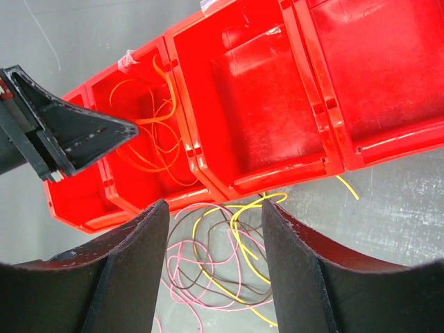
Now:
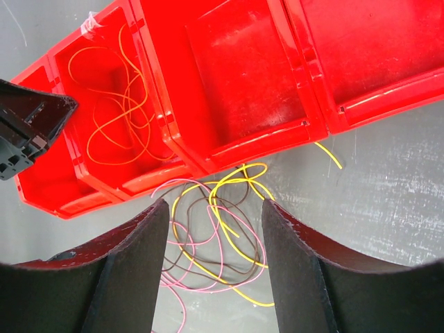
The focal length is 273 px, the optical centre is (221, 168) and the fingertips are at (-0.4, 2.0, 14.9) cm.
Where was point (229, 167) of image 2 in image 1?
[250, 195]
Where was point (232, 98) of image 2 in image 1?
[254, 129]
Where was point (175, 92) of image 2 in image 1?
[203, 125]
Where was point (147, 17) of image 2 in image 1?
[180, 57]
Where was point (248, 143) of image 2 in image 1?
[270, 174]
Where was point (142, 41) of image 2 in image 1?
[175, 79]
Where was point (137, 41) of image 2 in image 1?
[170, 79]
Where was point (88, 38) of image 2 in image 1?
[123, 72]
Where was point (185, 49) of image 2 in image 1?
[211, 82]
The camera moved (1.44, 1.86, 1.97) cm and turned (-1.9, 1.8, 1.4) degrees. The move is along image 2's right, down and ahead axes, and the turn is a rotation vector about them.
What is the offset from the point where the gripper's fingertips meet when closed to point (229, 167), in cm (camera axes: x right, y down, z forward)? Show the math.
Match in image 1: (250, 195)
Lens distortion: small
Corrected for the turn = (250, 195) rotated by (1.9, -1.8, -1.4) degrees = (242, 185)
Parallax in y = 185 − 167 = 18 px
Pixels from centre = 185 − 168 = 17 px
Depth = (focal length × move down − pixels from centre × move ahead) ÷ parallax = (273 × 1.86 − 17 × 1.97) ÷ 18 = (507.78 − 33.49) ÷ 18 = 474.29 ÷ 18 = 26.3 cm
Right of the camera = (x − centre x) × depth ÷ focal length = (229 − 221) × 26.3 ÷ 273 = 0.8 cm
Down from the camera = (y − centre y) × depth ÷ focal length = (167 − 168) × 26.3 ÷ 273 = -0.1 cm
From the fingertips = (right, down, depth) − fingertips = (0.8, -0.1, 26.3) − (-0.4, 2.0, 14.9) = (1.2, -2.1, 11.4) cm
Would the fingertips close on that exact spot? no
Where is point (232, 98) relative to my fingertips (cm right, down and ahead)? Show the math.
Match in image 1: (254, 129)
Lens distortion: small
Corrected for the turn = (254, 129) rotated by (1.9, -1.8, -1.4) degrees = (244, 119)
Parallax in y = 119 − 98 = 21 px
Pixels from centre = 119 − 168 = -49 px
Depth = (focal length × move down − pixels from centre × move ahead) ÷ parallax = (273 × 1.86 − (-49) × 1.97) ÷ 21 = (507.78 − (-96.53)) ÷ 21 = 604.31 ÷ 21 = 28.8 cm
Right of the camera = (x − centre x) × depth ÷ focal length = (232 − 221) × 28.8 ÷ 273 = 1.2 cm
Down from the camera = (y − centre y) × depth ÷ focal length = (98 − 168) × 28.8 ÷ 273 = -7.4 cm
From the fingertips = (right, down, depth) − fingertips = (1.2, -7.4, 28.8) − (-0.4, 2.0, 14.9) = (1.6, -9.4, 13.9) cm
Would the fingertips close on that exact spot? no
